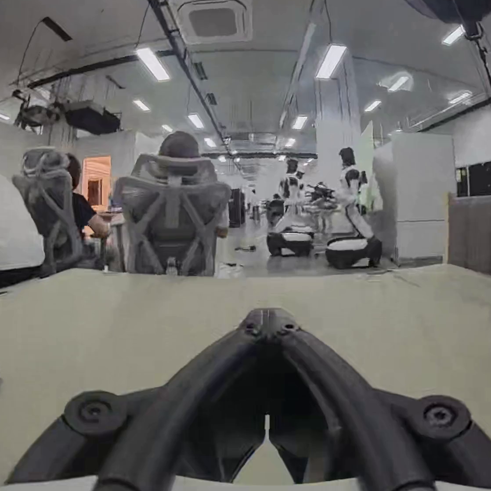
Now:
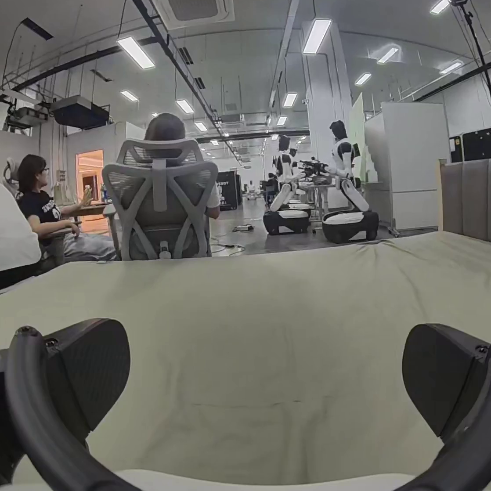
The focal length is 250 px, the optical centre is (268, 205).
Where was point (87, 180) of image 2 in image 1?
[91, 184]
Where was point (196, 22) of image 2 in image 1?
[214, 39]
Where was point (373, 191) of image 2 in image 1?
[378, 218]
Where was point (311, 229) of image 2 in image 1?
[313, 253]
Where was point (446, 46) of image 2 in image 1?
[456, 76]
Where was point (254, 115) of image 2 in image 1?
[263, 135]
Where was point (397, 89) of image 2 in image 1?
[406, 117]
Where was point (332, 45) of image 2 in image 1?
[344, 71]
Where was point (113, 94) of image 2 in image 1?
[126, 102]
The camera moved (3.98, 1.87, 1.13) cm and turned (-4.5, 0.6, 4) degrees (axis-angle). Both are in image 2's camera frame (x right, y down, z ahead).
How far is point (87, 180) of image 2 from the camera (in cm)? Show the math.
In image 1: (91, 184)
Lens distortion: too large to triangulate
Estimated depth ≈ 584.0 cm
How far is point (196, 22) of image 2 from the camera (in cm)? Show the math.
In image 1: (214, 39)
Lens distortion: too large to triangulate
Estimated depth ≈ 284.8 cm
